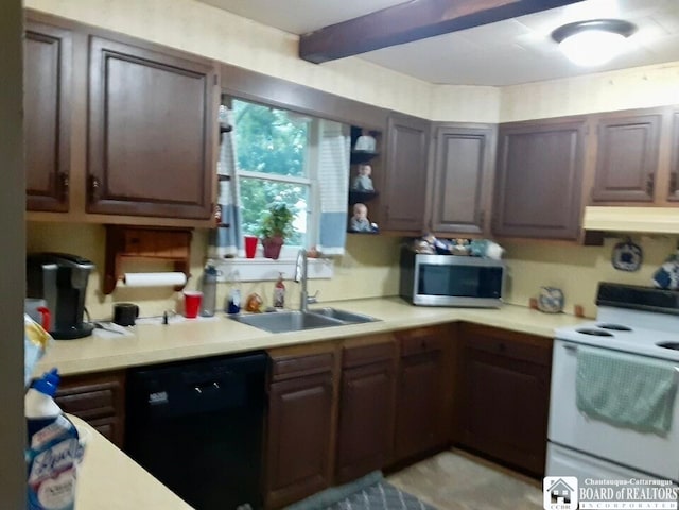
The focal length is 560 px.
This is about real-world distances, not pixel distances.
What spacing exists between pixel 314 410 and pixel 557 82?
97.3 inches

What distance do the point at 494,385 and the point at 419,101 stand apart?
1.86 metres

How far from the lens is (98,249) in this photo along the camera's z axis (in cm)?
249

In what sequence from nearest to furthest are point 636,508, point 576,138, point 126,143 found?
point 126,143
point 636,508
point 576,138

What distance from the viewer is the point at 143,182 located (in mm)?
2312

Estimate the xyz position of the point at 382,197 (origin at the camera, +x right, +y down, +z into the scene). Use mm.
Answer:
(263, -353, 3420)

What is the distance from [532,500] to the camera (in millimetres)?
2930

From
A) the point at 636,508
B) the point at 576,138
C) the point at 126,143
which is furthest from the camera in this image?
the point at 576,138

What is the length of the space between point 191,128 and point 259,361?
1.05m

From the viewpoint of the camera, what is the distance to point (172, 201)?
242 cm

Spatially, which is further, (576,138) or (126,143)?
(576,138)

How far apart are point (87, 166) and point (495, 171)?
8.22ft

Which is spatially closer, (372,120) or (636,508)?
(636,508)

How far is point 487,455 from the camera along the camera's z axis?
11.0 feet

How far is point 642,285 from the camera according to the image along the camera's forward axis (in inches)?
130

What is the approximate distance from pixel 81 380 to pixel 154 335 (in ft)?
1.39

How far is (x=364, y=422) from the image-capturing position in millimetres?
2910

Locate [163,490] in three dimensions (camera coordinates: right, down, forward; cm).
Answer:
(-32, 43, 103)

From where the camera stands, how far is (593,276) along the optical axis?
3.51 m

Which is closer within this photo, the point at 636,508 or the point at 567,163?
the point at 636,508

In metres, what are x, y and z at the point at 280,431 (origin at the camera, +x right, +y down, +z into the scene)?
(-0.26, 0.79, 2.51)

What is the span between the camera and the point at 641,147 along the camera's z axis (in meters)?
3.07

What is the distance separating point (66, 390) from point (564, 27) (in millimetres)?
2540
